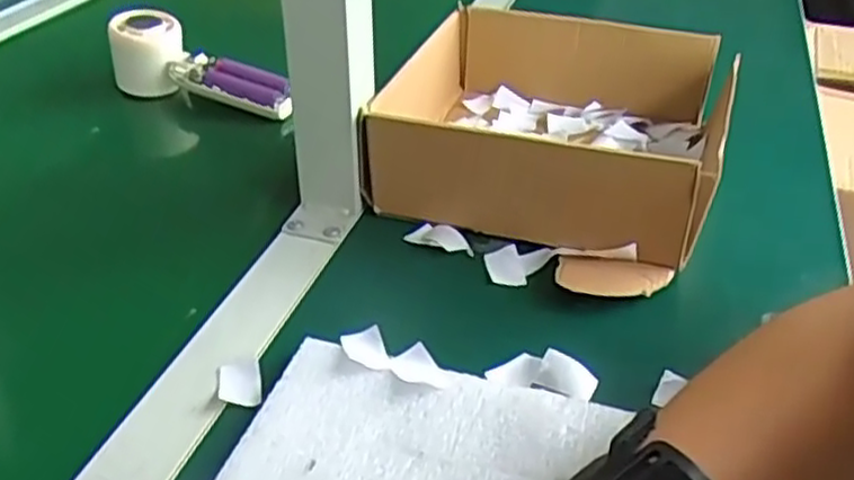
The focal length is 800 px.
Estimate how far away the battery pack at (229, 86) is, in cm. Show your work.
Edges: (167, 74), (289, 95)
Actual size ≈ 9.9 cm
Size in the image = √((289 − 167)² + (95 − 74)²) = 124 px
Distance from the camera = focal length × actual size / size in the image = 800 × 9.9 / 124 = 63.9 cm
